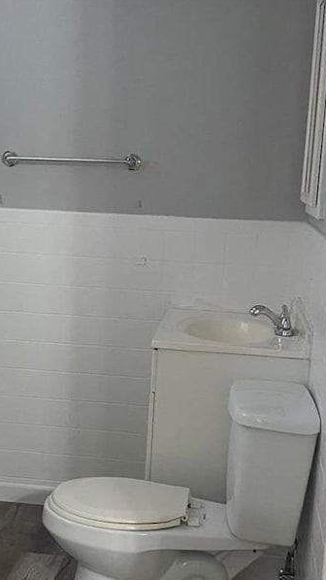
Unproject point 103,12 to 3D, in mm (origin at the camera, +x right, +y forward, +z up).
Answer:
(-214, 3185, 980)

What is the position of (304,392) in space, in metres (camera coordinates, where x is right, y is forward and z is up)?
(0.40, 2.51, -0.29)

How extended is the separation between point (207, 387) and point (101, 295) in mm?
815

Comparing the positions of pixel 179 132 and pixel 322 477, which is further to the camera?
pixel 179 132

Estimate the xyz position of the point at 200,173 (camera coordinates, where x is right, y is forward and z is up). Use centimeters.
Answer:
(13, 323, 42)

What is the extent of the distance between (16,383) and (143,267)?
2.22 feet

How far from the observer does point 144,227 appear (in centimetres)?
325

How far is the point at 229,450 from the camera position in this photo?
2.52 m

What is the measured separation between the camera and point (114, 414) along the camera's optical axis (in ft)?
11.0

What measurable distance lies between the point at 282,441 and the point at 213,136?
1.34 metres

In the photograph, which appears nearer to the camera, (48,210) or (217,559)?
(217,559)

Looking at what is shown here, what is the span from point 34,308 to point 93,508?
3.84ft

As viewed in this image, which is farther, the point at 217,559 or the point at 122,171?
the point at 122,171

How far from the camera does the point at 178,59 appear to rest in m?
3.19

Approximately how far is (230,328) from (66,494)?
3.01 ft

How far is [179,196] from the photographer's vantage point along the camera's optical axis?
10.6 feet

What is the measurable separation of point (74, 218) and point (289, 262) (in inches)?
31.7

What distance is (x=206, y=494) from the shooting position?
2.69m

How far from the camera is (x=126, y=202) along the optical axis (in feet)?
10.7

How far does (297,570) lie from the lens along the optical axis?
2.47 m

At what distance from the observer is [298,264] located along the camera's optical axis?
3.12 m
